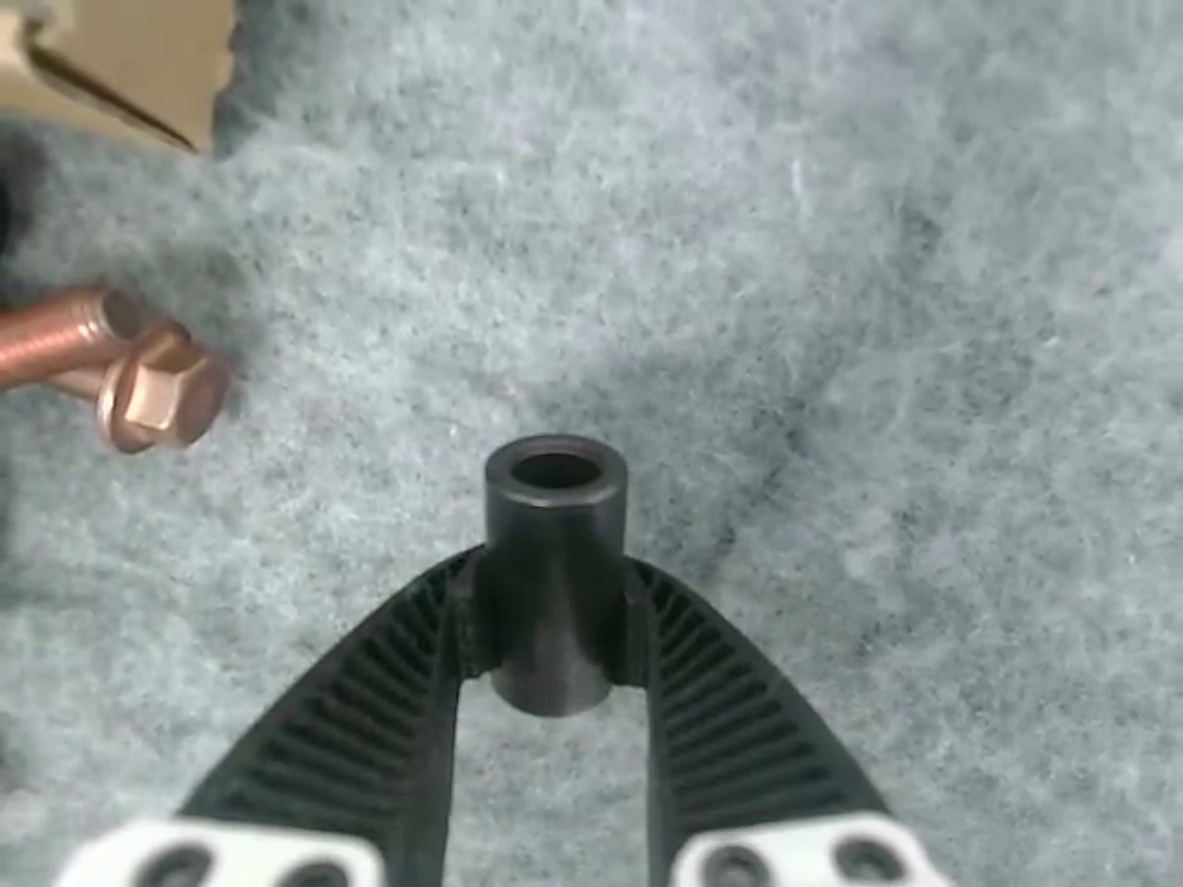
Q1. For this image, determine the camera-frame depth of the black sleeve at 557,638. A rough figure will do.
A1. 0.12 m.

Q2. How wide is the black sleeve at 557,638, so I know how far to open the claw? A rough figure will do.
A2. 0.02 m.

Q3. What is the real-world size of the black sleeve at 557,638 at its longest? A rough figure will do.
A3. 0.04 m.

